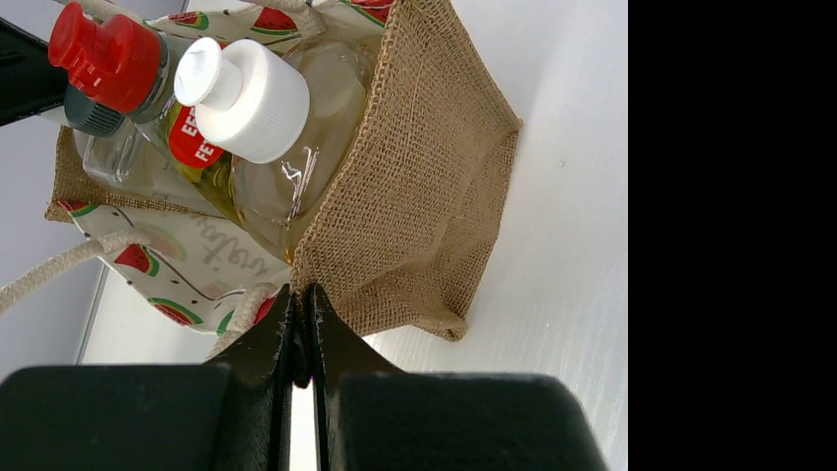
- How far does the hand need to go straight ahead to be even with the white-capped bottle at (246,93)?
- 0.8 cm
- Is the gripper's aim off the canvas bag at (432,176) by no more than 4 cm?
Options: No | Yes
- No
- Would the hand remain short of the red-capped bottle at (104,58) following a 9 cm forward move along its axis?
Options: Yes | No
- No
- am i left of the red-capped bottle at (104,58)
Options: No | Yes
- No
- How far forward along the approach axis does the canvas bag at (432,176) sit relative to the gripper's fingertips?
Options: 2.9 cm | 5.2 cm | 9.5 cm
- 2.9 cm
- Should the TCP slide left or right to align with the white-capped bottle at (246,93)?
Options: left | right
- left
